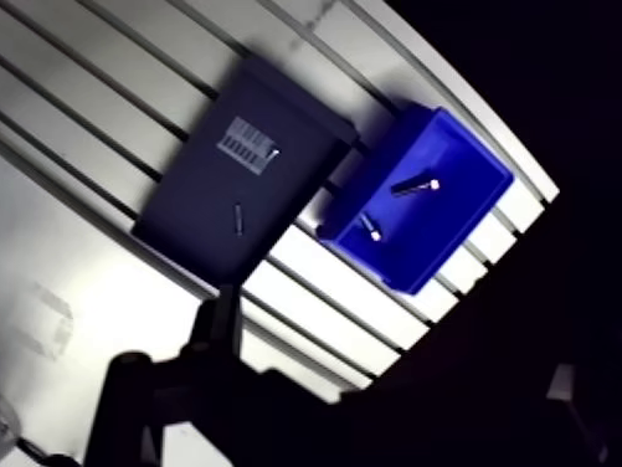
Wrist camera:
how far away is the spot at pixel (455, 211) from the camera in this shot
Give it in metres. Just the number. 0.451
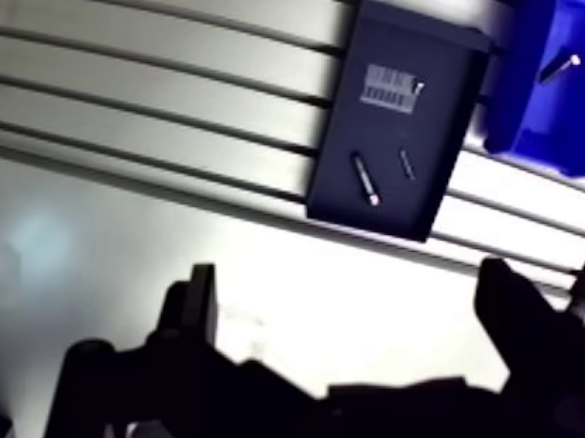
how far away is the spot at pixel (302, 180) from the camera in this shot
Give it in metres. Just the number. 0.526
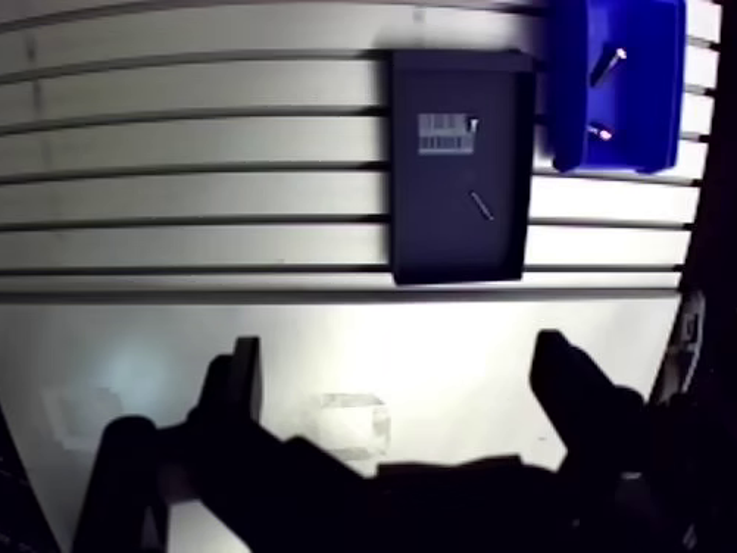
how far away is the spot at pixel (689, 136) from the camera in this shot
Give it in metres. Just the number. 0.520
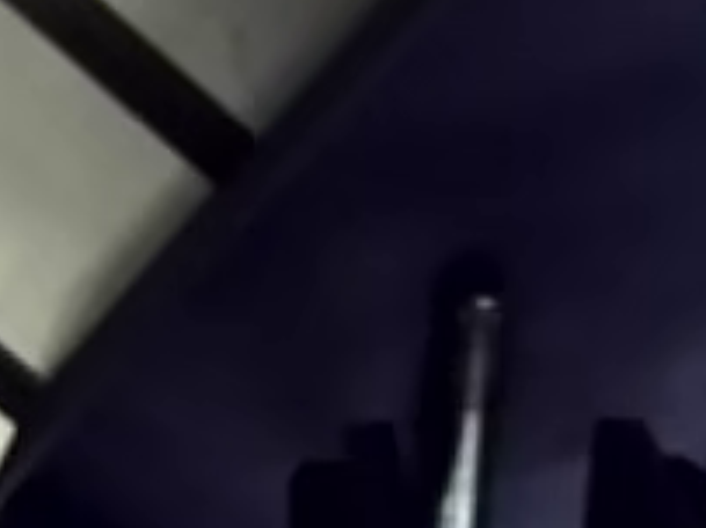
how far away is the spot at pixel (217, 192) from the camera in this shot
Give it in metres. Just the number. 0.174
